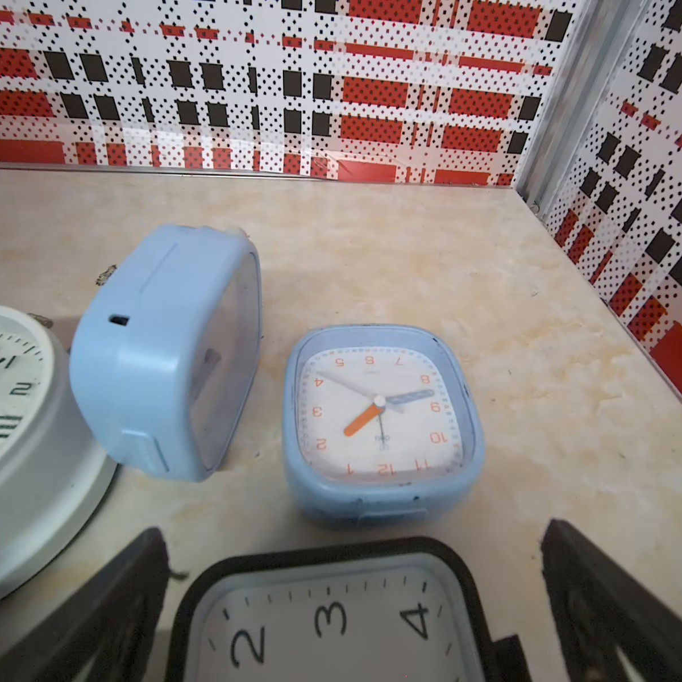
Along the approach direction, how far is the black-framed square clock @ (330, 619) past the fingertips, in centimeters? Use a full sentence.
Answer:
The forward offset of the black-framed square clock @ (330, 619) from the gripper's fingertips along the gripper's pointing direction is 1.0 centimeters.
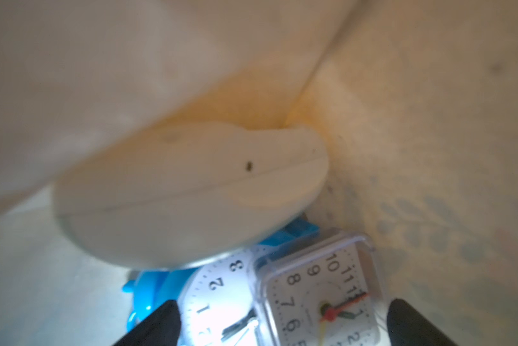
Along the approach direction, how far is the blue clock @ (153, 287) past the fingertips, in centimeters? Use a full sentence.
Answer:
The forward offset of the blue clock @ (153, 287) from the gripper's fingertips along the gripper's pointing direction is 2.9 centimeters.
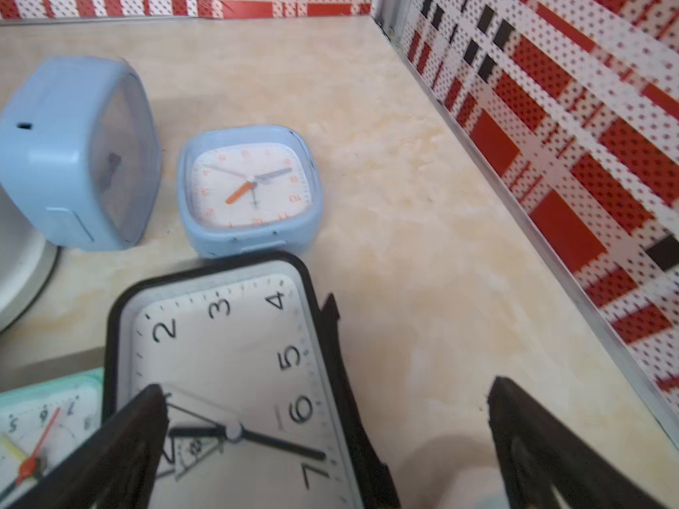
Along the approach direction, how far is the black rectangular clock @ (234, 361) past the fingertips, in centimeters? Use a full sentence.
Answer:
The forward offset of the black rectangular clock @ (234, 361) from the gripper's fingertips along the gripper's pointing direction is 4.9 centimeters.
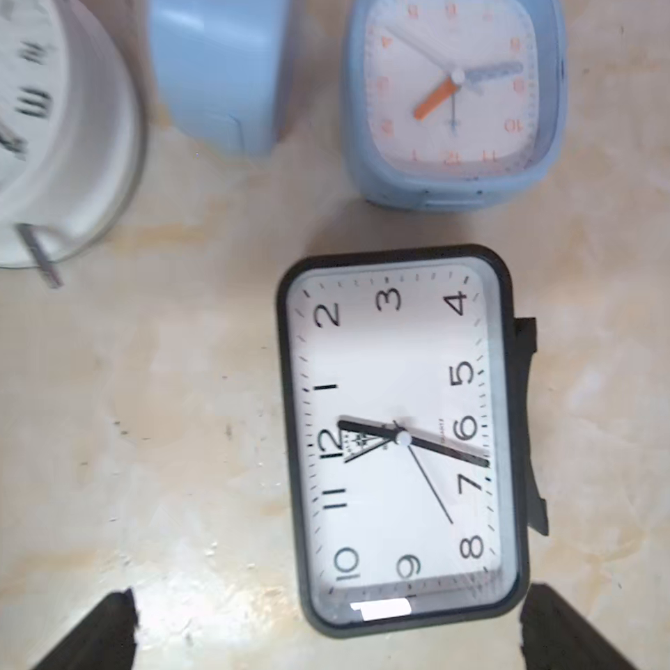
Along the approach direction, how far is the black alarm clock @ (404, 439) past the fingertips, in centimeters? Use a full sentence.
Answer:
The forward offset of the black alarm clock @ (404, 439) from the gripper's fingertips along the gripper's pointing direction is 9.9 centimeters.
